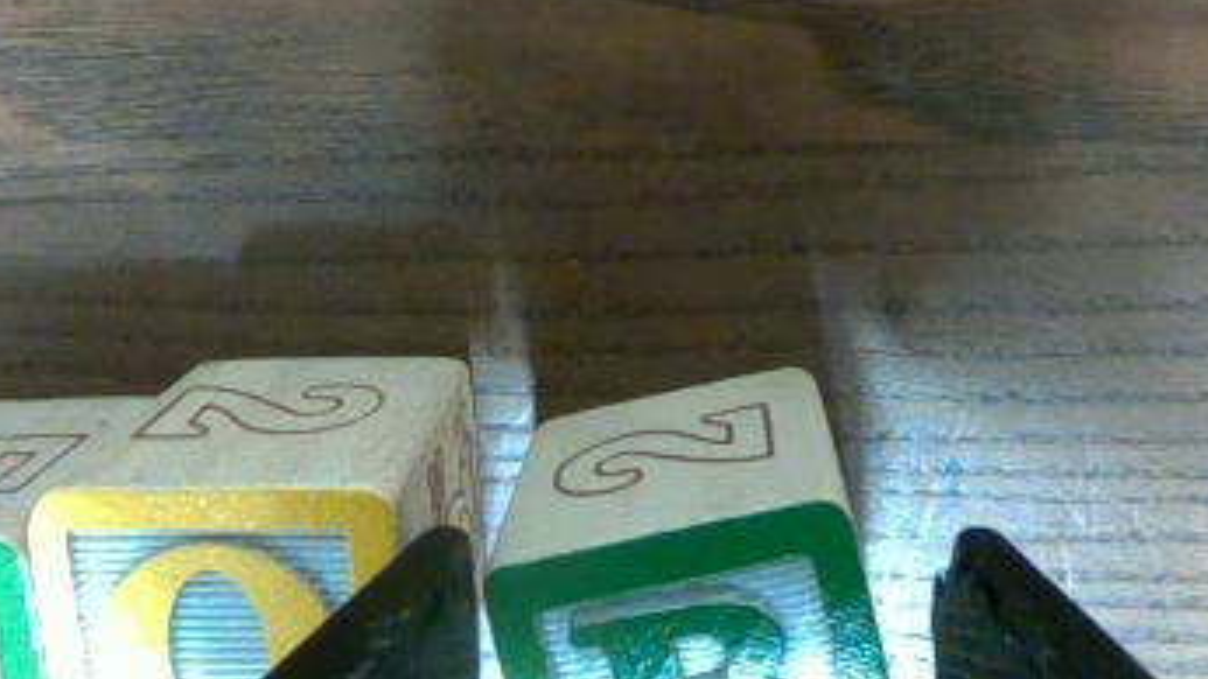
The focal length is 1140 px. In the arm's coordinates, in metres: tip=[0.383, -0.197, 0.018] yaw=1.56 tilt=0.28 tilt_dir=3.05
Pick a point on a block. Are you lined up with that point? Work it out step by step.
Block: at (677, 582)
Spot straight below the gripper: (687, 595)
Offset right in the picture ≈ -0.001 m
Offset up in the picture ≈ 0.005 m
Picture right, in the arm's axes = (cos(yaw), sin(yaw)) = (cos(1.56), sin(1.56)) = (0.011, 1.000)
Picture up, in the arm's axes = (-sin(yaw), cos(yaw)) = (-1.000, 0.011)
Move = offset right × picture right + offset up × picture up = -0.001 × (0.011, 1.000) + 0.005 × (-1.000, 0.011) = (-0.005, -0.001) m
Goal = tip + move = (0.383, -0.197) + (-0.005, -0.001) = (0.378, -0.198) m
Length of the move = √((-0.005)² + (-0.001)²) = 0.005 m
Lined up (within 0.02 m)? 0.005 < 0.02, so yes
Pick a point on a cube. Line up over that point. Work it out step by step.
Cube: at (33, 554)
Spot straight below the gripper: (687, 595)
Offset right in the picture ≈ -0.052 m
Offset up in the picture ≈ 0.005 m
Picture right, in the arm's axes = (cos(yaw), sin(yaw)) = (cos(1.56), sin(1.56)) = (0.011, 1.000)
Picture up, in the arm's axes = (-sin(yaw), cos(yaw)) = (-1.000, 0.011)
Move = offset right × picture right + offset up × picture up = -0.052 × (0.011, 1.000) + 0.005 × (-1.000, 0.011) = (-0.006, -0.052) m
Goal = tip + move = (0.383, -0.197) + (-0.006, -0.052) = (0.377, -0.249) m
Length of the move = √((-0.006)² + (-0.052)²) = 0.052 m
Lined up before moving (within 0.02 m)? 0.052 ≥ 0.02, so no
